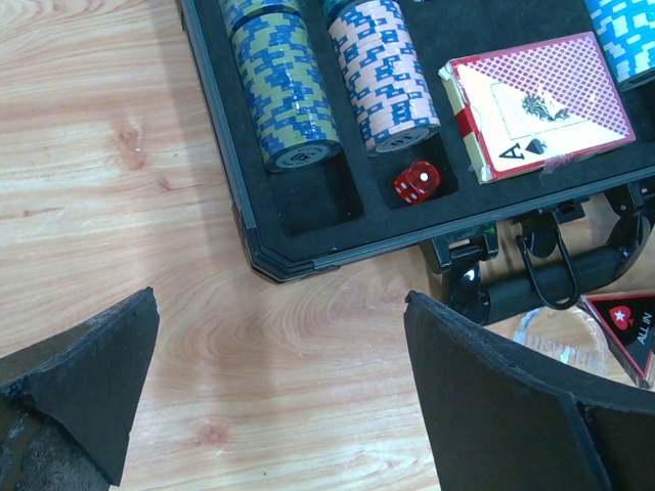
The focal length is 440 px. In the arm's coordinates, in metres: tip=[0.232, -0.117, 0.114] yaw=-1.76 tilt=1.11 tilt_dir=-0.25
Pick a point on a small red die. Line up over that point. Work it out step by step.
Small red die: at (417, 183)
Going straight down, the gripper lands at: (260, 320)
Offset right in the image ≈ 0.076 m
Offset up in the image ≈ 0.067 m
Image right, in the arm's axes = (cos(yaw), sin(yaw)) = (cos(-1.76), sin(-1.76)) = (-0.188, -0.982)
Image up, in the arm's axes = (-sin(yaw), cos(yaw)) = (0.982, -0.188)
Move = offset right × image right + offset up × image up = 0.076 × (-0.188, -0.982) + 0.067 × (0.982, -0.188) = (0.052, -0.087) m
Target = tip + move = (0.232, -0.117) + (0.052, -0.087) = (0.284, -0.204) m
Distance to move = √(0.052² + (-0.087)²) = 0.101 m
Already lined up (within 0.02 m)? 0.101 ≥ 0.02, so no
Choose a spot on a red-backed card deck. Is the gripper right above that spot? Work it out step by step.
Red-backed card deck: at (540, 115)
Going straight down, the gripper lands at: (260, 320)
Offset right in the image ≈ 0.139 m
Offset up in the image ≈ 0.103 m
Image right, in the arm's axes = (cos(yaw), sin(yaw)) = (cos(-1.76), sin(-1.76)) = (-0.188, -0.982)
Image up, in the arm's axes = (-sin(yaw), cos(yaw)) = (0.982, -0.188)
Move = offset right × image right + offset up × image up = 0.139 × (-0.188, -0.982) + 0.103 × (0.982, -0.188) = (0.075, -0.156) m
Target = tip + move = (0.232, -0.117) + (0.075, -0.156) = (0.307, -0.273) m
Distance to move = √(0.075² + (-0.156)²) = 0.173 m
Lined up (within 0.02 m)? 0.173 ≥ 0.02, so no
